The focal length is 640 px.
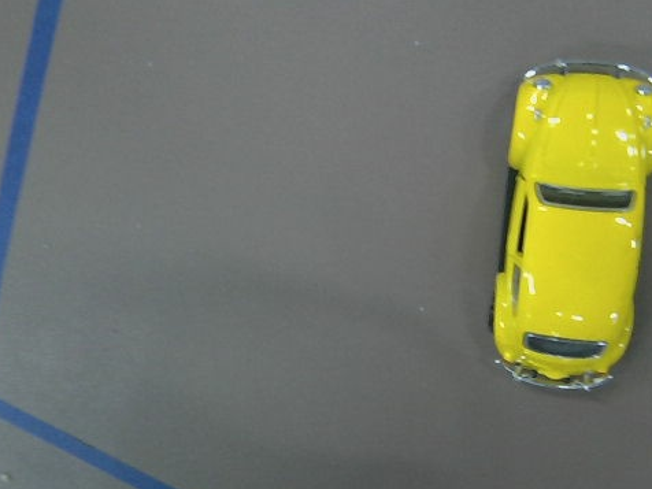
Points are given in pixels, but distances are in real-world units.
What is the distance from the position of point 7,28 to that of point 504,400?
251mm

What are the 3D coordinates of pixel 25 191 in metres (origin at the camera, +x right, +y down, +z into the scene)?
(-0.130, -0.023, 0.283)

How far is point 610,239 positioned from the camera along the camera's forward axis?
0.200 meters

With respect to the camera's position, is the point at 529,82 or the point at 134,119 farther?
the point at 134,119

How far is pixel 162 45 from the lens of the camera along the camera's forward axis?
0.253m

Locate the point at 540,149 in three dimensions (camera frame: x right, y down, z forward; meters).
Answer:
(0.070, -0.031, 0.205)

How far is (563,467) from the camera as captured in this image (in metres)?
0.250

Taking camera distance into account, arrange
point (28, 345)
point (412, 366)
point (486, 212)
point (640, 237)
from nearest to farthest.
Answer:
1. point (640, 237)
2. point (486, 212)
3. point (412, 366)
4. point (28, 345)

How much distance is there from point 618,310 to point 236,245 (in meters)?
0.147

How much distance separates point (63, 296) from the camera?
11.43 inches

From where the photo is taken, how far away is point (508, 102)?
226mm

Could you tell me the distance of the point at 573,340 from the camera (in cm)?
20.9

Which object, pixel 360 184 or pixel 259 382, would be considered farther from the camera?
pixel 259 382

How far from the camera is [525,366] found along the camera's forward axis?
229mm

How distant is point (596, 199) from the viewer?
0.200 m

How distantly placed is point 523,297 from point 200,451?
167 mm

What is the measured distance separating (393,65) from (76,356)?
0.192 m

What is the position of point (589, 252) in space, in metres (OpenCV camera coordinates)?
(0.085, 0.003, 0.202)

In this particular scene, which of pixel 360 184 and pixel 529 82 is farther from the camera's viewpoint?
pixel 360 184

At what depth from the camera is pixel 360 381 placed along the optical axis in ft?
0.865

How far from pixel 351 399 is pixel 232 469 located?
6.9 cm

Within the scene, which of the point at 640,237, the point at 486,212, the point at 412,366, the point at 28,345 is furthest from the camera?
the point at 28,345

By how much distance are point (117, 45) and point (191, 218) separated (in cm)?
7.3
